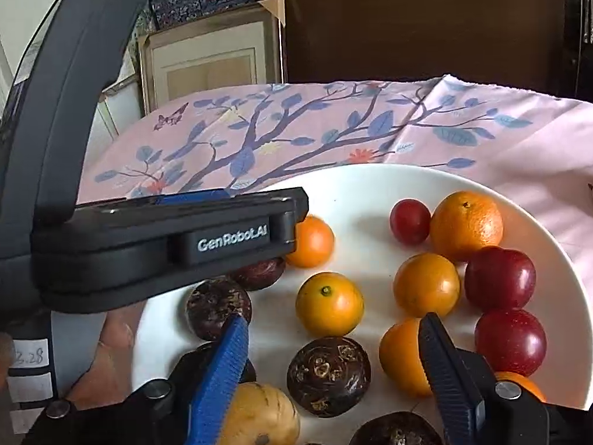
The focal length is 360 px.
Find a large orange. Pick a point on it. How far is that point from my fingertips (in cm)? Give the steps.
Where the fingertips would meet: at (337, 328), depth ~ 12.9 cm
Large orange: at (314, 235), depth ~ 21.8 cm
Ahead = object depth - fingertip depth = 21.8 - 12.9 = 8.9 cm
Right of the fingertips ~ -1.3 cm
Down from the fingertips ~ -3.3 cm
Straight-line distance = sqrt(ahead**2 + right**2 + down**2) = sqrt(8.9**2 + (-1.3)**2 + (-3.3)**2) = 9.6 cm
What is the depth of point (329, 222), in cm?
26.2
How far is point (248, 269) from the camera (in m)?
0.218
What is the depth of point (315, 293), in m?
0.181
